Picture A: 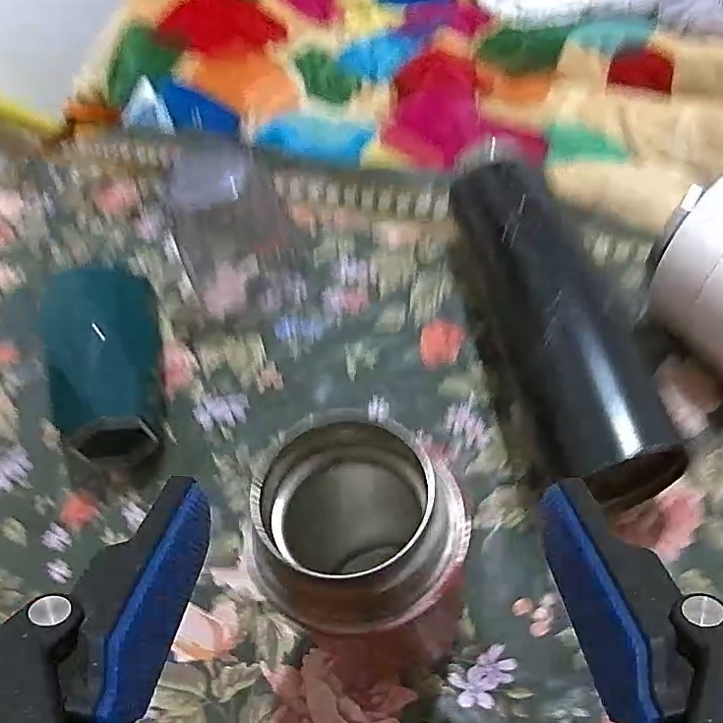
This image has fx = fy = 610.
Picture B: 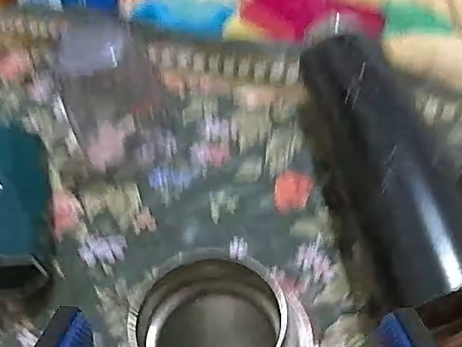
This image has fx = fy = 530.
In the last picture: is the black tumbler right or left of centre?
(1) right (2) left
1
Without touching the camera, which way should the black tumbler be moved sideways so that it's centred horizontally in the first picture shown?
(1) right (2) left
2
